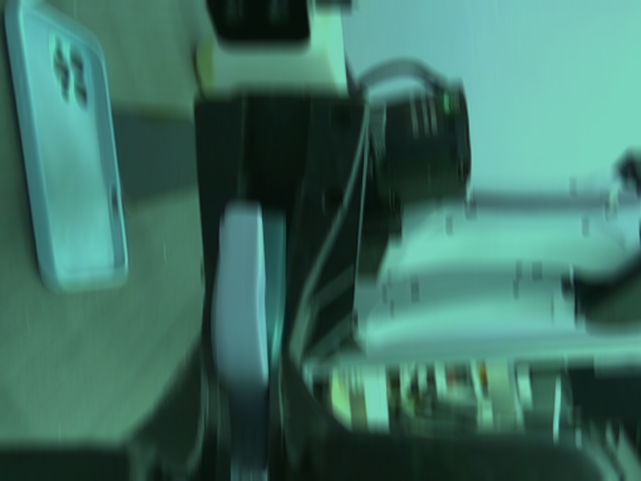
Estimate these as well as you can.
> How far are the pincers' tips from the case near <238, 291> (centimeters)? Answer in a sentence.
The case near <238, 291> is 3.6 cm away.
